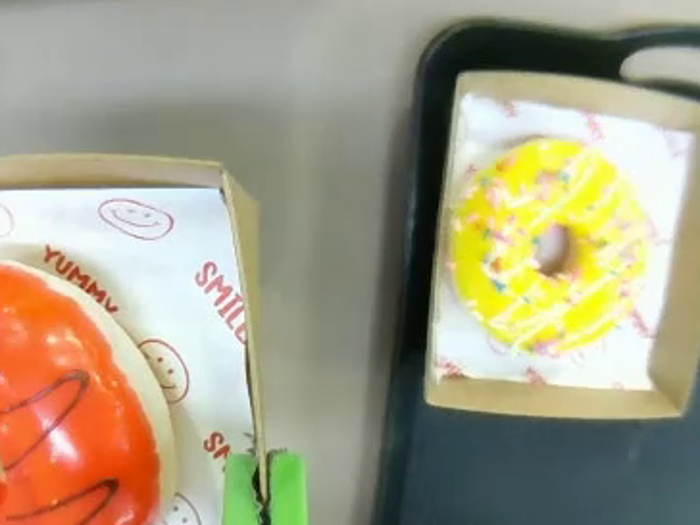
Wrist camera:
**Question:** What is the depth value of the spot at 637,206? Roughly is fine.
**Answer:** Approx. 294 millimetres

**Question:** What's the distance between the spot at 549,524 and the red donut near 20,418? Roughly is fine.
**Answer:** Approx. 304 millimetres

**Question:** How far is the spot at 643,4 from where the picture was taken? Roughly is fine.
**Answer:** Approx. 315 millimetres

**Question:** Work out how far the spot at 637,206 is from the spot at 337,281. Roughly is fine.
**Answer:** Approx. 143 millimetres

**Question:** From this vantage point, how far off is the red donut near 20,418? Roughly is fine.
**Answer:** Approx. 137 millimetres

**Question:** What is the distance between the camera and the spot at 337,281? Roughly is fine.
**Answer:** Approx. 330 millimetres

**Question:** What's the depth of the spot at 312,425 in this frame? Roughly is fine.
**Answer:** Approx. 342 millimetres

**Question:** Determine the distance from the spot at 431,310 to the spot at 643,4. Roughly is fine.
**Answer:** Approx. 189 millimetres

